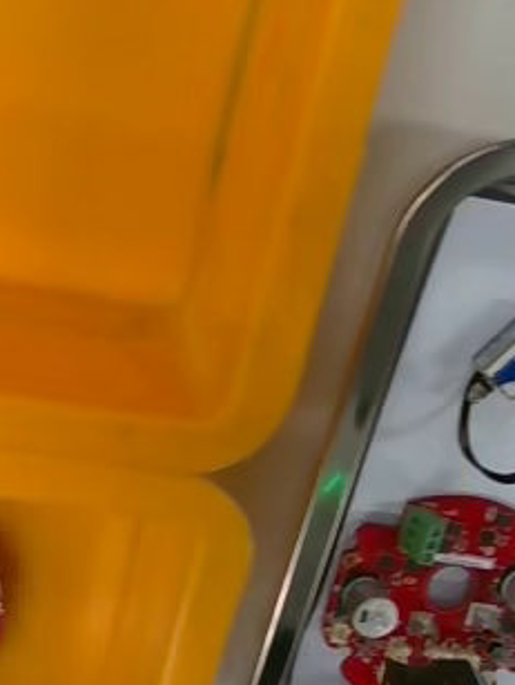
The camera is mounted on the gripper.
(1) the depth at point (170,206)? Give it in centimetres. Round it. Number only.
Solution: 27
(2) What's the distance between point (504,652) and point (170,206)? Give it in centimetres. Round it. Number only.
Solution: 22
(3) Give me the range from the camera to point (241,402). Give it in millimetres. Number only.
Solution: 228
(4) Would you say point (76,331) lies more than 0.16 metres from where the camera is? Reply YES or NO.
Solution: YES
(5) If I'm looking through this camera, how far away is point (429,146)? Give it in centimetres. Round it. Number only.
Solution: 28
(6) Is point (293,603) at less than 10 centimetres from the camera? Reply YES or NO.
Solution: NO
